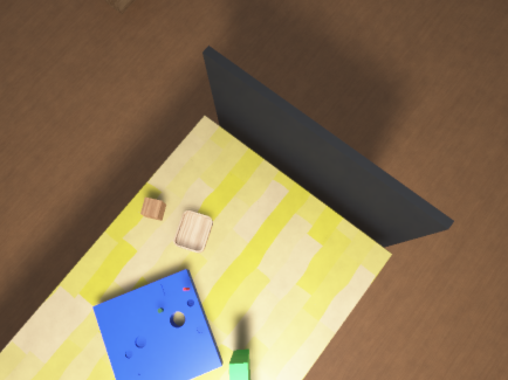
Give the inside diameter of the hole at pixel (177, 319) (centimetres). 3.4
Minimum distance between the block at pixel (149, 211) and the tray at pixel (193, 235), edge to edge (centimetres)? 4.5
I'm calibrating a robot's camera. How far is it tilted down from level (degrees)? 75
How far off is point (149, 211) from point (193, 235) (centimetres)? 11.3
